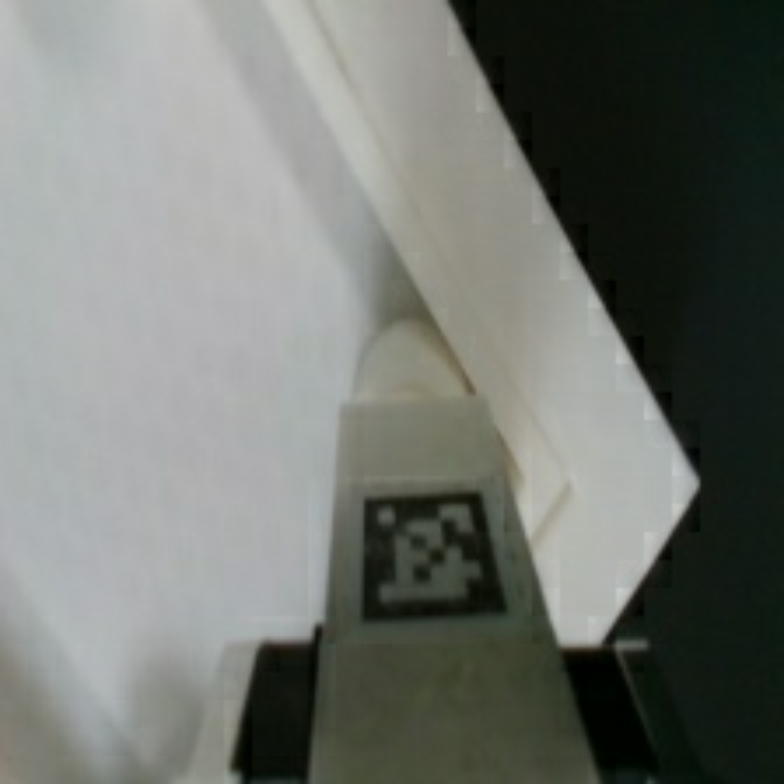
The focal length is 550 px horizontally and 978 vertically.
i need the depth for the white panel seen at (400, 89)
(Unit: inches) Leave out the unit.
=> 4.6
